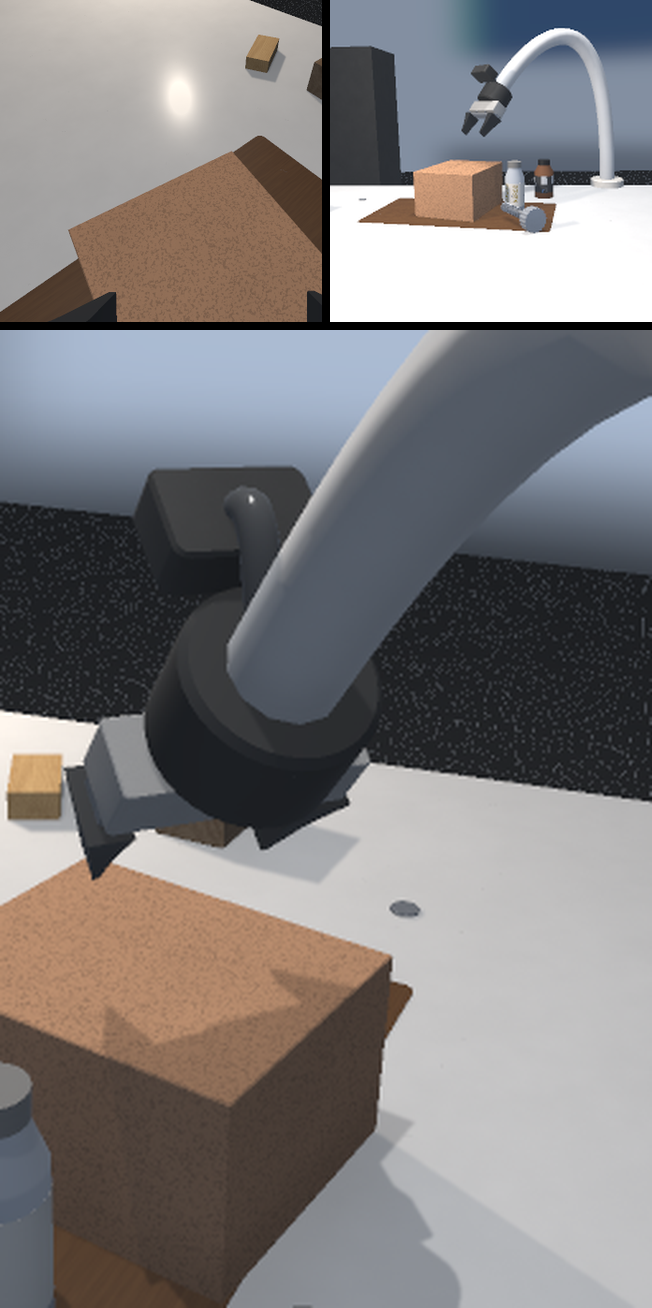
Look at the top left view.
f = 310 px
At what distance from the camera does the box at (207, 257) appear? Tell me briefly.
About 20.1 centimetres from the camera.

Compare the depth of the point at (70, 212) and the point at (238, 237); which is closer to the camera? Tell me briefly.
the point at (238, 237)

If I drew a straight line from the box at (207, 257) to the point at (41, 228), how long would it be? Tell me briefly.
Close to 21.6 centimetres.

